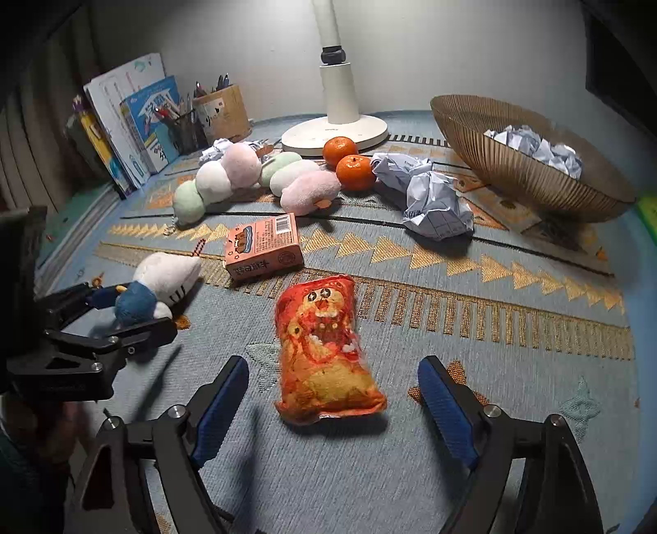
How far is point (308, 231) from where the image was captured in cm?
20.4

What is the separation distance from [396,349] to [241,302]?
0.356ft

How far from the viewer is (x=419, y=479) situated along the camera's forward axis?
93 mm

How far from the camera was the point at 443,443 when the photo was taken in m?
0.101

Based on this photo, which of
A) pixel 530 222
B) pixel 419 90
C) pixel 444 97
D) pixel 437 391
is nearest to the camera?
pixel 437 391

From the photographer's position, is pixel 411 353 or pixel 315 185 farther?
pixel 315 185

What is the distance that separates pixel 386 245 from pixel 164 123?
575 millimetres

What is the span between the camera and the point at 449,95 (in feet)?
0.763

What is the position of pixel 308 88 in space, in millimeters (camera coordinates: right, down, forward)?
(-42, -367, 350)

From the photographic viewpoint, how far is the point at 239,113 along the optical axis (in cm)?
36.9

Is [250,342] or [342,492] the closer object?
[342,492]

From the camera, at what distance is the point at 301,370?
11.1 centimetres

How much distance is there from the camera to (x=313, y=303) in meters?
0.132

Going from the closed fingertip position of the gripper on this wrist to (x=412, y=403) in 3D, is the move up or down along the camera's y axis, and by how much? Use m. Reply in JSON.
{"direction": "down", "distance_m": 0.021}

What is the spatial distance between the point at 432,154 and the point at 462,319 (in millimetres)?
234

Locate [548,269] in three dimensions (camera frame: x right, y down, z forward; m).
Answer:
(0.174, -0.017, 0.148)

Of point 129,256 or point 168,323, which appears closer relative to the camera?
point 168,323

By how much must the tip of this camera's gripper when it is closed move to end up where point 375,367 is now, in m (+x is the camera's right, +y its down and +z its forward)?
(0.022, 0.005, 0.003)

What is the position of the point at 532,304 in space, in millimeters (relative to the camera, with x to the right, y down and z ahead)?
(139, 10, 134)

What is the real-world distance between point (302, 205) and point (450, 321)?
143mm

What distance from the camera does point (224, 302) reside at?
0.174 metres

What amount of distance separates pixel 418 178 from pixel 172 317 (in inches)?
8.64

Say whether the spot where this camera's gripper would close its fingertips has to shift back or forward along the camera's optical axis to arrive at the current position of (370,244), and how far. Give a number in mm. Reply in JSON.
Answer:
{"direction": "forward", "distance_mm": 57}

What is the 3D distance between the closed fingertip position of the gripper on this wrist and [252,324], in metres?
0.063

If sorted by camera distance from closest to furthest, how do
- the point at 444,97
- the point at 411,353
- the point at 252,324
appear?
the point at 411,353 < the point at 252,324 < the point at 444,97

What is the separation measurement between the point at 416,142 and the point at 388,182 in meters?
0.161

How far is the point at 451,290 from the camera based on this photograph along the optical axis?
0.152 m
